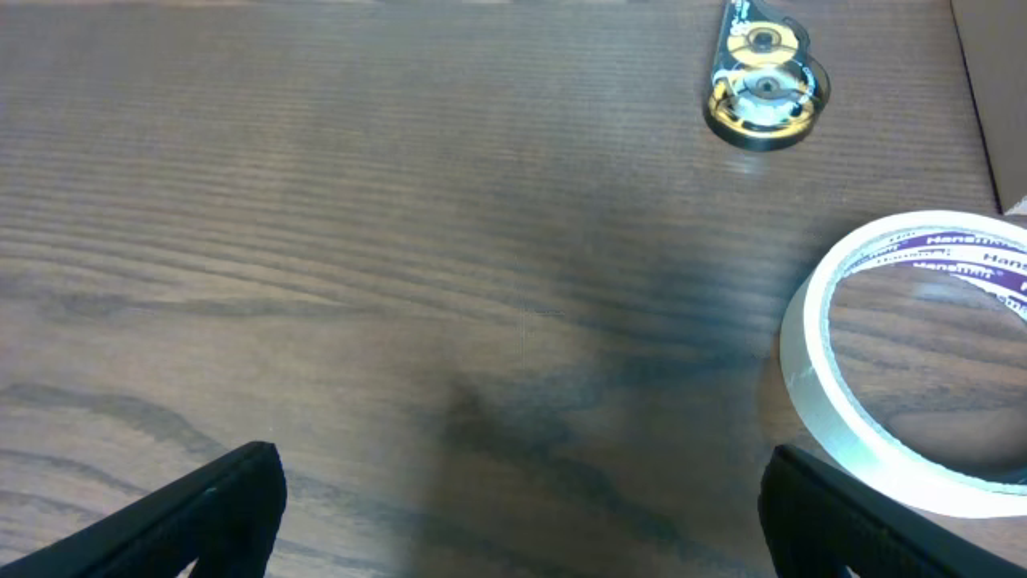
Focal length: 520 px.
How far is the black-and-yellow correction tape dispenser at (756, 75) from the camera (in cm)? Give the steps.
Physical span ≈ 4.8 cm
Opposite edges: (712, 65), (828, 92)
Span in pixels = √((828 − 712)² + (92 − 65)²) = 119 px
Distance = focal length × physical span / span in pixels = 520 × 4.8 / 119 = 21.0 cm
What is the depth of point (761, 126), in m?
0.209
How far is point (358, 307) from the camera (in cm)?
20.7
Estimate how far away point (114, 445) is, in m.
0.195
